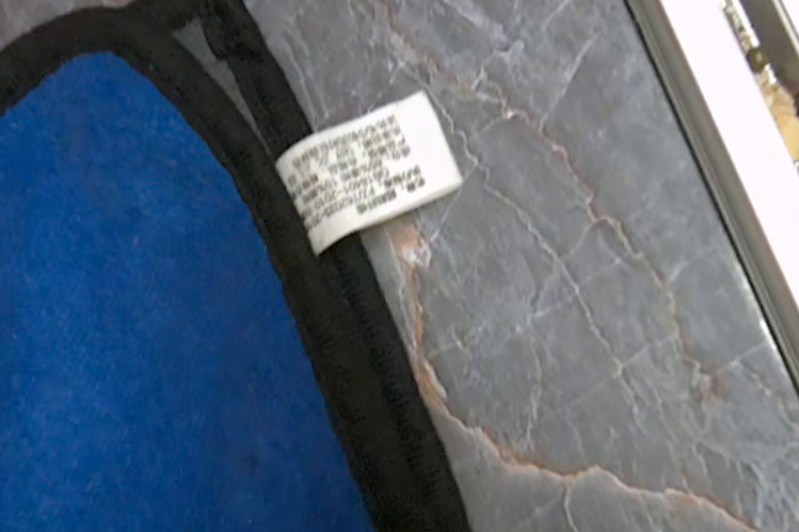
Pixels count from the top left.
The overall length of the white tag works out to 3.3 cm.
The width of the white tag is 2.1 cm.
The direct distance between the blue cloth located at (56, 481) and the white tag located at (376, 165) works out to 9.6 cm.
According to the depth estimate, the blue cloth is 15.8 cm from the camera.
